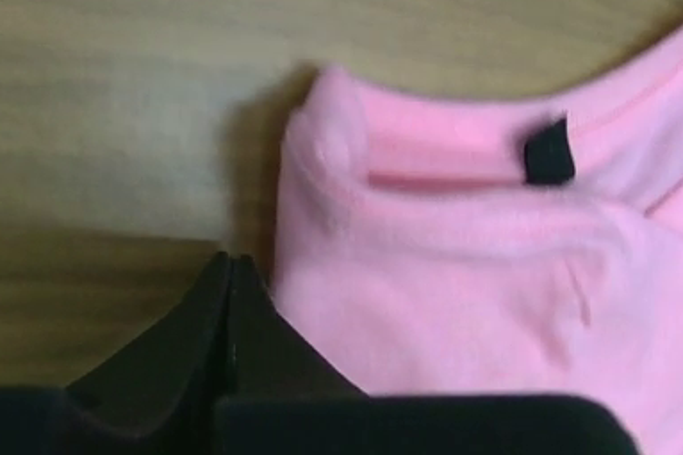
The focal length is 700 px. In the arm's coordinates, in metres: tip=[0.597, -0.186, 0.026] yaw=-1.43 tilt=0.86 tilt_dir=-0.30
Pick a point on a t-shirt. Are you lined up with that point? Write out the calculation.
T-shirt: pixel (653, 288)
Where the gripper would land, going straight down: (224, 254)
Error right in the image: about 0.126 m
Error up in the image: about -0.022 m
Image right, in the arm's axes = (cos(yaw), sin(yaw)) = (cos(-1.43), sin(-1.43)) = (0.140, -0.990)
Image up, in the arm's axes = (-sin(yaw), cos(yaw)) = (0.990, 0.140)
Move = error right * image right + error up * image up = 0.126 * (0.140, -0.990) + (-0.022) * (0.990, 0.140) = (-0.004, -0.128) m
New position = tip + move = (0.597, -0.186) + (-0.004, -0.128) = (0.593, -0.314) m
Length of the move = sqrt((-0.004)^2 + (-0.128)^2) = 0.128 m
Lined up (within 0.02 m)? 0.128 >= 0.02, so no
